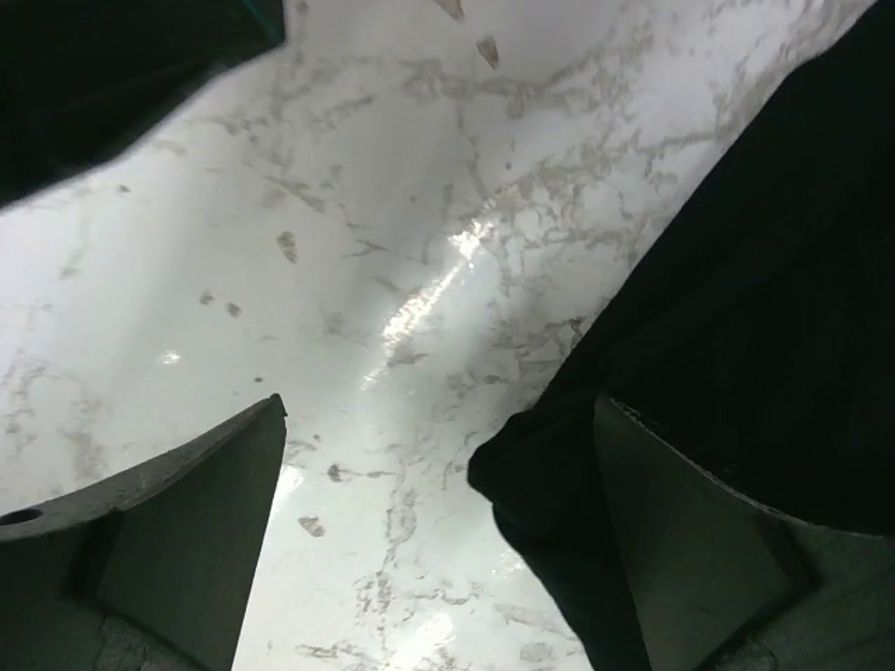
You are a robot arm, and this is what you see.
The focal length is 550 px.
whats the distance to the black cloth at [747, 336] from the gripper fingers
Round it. 9 centimeters
